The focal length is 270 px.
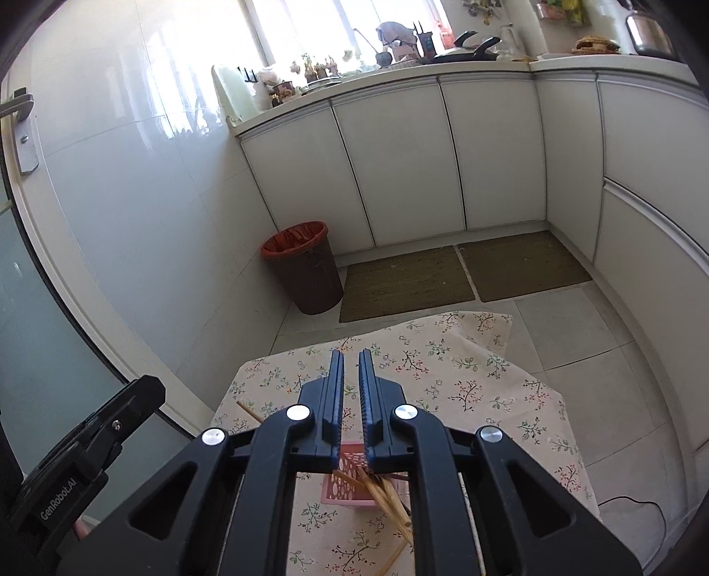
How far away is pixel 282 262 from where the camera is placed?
910 millimetres

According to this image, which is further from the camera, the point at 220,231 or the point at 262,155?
the point at 262,155

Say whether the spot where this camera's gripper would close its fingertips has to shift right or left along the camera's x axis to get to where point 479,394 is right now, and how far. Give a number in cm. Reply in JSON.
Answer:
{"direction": "right", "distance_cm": 19.4}

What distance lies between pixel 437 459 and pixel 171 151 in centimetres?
87.0

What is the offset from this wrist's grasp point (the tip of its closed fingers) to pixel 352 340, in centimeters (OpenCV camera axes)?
(0.3, 5.3, 38.4)

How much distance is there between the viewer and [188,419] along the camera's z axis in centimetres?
42.1

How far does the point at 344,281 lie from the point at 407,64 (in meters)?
1.143

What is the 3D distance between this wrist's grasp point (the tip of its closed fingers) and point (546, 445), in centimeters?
33.2

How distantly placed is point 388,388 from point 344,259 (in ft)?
3.832

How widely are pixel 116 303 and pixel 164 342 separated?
0.156 meters

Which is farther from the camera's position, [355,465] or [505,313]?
[505,313]

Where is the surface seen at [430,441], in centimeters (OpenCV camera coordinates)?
(2.3, 4.2, 6.6)

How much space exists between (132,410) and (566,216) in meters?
1.218

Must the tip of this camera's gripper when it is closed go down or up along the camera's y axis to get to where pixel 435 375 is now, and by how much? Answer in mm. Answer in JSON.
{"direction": "down", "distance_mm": 95}

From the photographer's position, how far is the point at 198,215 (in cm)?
69.9

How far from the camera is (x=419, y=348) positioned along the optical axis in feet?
1.487

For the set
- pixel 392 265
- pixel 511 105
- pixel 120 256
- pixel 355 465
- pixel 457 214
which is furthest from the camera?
pixel 392 265

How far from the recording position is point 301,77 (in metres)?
1.171

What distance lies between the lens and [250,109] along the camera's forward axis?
3.184 ft

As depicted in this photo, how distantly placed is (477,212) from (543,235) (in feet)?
1.211

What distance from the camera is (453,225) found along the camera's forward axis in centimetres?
106.6

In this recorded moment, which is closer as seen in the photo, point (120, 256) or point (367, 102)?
point (120, 256)

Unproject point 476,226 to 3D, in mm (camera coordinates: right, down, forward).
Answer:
(539, -283, 1056)

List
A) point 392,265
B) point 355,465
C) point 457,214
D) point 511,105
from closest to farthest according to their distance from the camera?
point 355,465 → point 511,105 → point 457,214 → point 392,265

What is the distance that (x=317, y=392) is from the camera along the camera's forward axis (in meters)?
0.092

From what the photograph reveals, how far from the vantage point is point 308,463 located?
66 millimetres

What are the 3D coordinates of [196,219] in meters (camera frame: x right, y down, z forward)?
(-0.449, -0.214, 0.686)
